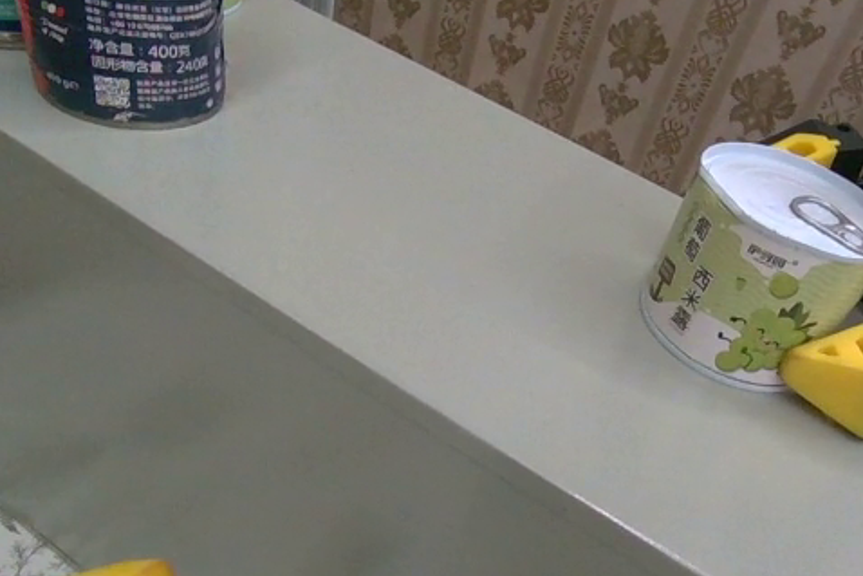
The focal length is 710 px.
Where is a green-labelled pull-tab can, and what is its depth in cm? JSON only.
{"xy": [757, 268], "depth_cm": 23.2}
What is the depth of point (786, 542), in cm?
21.0
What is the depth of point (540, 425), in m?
0.22
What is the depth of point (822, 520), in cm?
22.0
